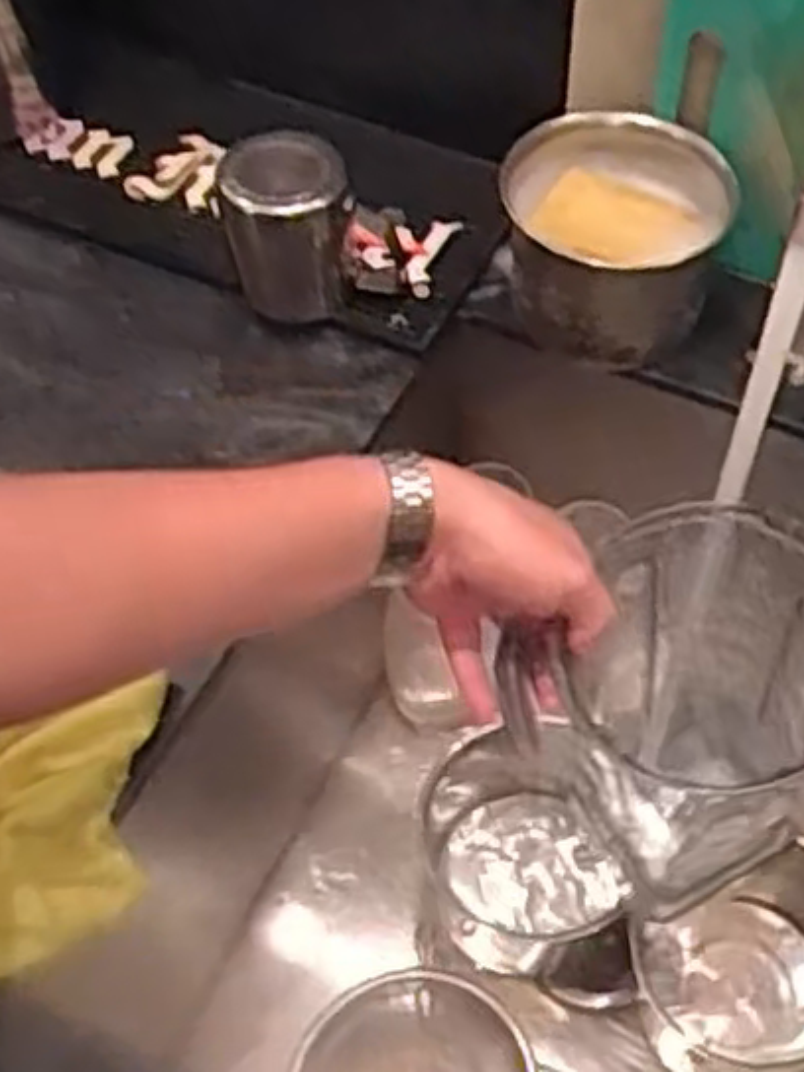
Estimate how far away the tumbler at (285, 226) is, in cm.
81.5
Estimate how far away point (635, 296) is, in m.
0.79
